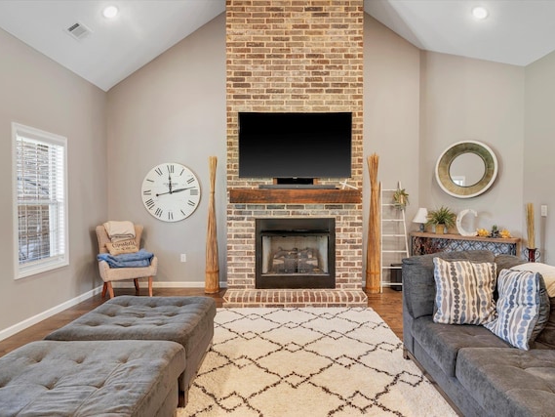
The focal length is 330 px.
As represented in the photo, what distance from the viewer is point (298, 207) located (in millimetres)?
4113

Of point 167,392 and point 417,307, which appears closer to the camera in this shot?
point 167,392

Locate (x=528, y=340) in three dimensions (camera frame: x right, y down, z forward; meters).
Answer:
(1.32, 0.69, 1.69)

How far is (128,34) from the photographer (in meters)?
4.04

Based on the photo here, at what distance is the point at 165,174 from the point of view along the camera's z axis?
479 cm

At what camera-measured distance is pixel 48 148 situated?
12.4 ft

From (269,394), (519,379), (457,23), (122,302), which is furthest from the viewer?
(457,23)

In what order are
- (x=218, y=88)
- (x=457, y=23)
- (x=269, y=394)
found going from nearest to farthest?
(x=269, y=394)
(x=457, y=23)
(x=218, y=88)

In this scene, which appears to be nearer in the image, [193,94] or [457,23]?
[457,23]

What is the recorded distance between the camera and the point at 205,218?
189 inches

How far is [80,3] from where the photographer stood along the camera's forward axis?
130 inches

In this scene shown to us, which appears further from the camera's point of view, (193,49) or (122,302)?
(193,49)

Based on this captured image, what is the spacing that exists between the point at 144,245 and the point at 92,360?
3.38m

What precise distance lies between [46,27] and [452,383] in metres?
4.48

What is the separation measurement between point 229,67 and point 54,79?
1930 millimetres

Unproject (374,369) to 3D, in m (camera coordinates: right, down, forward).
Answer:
(0.69, 1.14, 2.32)

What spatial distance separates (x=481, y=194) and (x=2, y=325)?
5.53 m

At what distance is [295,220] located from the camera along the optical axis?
4.11 meters

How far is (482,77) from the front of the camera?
14.4 feet

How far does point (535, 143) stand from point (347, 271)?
284 cm

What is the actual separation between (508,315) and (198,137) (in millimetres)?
4167

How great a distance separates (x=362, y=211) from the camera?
4488 mm

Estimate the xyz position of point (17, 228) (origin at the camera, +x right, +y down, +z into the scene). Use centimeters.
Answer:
(-249, 19, 328)
